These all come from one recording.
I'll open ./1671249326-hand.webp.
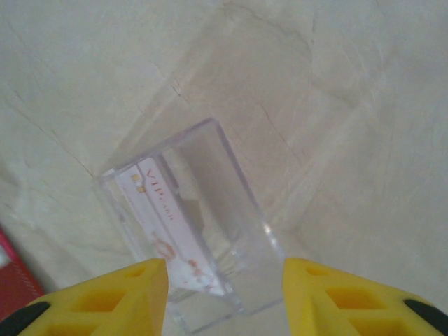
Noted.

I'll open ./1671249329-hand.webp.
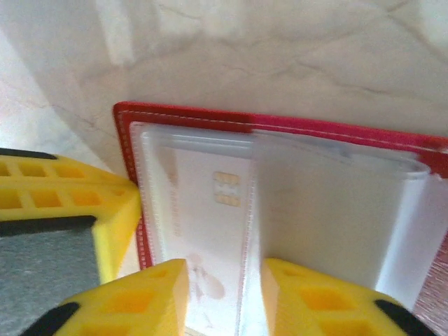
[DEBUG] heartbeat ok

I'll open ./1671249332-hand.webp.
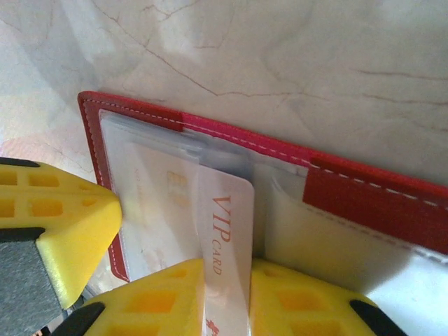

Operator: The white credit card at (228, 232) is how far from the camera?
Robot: approx. 0.079 meters
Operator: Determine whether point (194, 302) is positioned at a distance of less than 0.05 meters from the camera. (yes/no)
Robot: no
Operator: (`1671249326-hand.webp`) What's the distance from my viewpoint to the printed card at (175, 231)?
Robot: approx. 0.193 meters
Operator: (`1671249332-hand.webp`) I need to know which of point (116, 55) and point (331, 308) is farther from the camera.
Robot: point (116, 55)
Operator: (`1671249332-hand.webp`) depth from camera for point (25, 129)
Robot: approx. 0.193 meters
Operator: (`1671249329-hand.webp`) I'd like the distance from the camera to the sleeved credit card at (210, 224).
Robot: approx. 0.102 meters
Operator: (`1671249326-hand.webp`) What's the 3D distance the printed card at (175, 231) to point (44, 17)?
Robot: approx. 0.163 meters
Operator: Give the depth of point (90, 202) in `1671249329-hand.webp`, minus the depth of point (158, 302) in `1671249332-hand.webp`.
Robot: 0.028 meters
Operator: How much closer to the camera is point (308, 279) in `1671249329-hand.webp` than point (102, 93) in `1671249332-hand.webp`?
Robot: 0.036 meters
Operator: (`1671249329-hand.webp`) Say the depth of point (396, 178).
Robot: approx. 0.068 meters
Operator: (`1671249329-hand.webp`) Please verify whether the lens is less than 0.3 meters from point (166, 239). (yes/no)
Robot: yes
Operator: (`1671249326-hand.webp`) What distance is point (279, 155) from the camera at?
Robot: approx. 0.205 meters
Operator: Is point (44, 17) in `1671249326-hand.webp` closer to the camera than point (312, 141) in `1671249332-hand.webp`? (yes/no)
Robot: no
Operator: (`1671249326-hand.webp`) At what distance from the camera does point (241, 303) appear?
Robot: approx. 0.205 meters
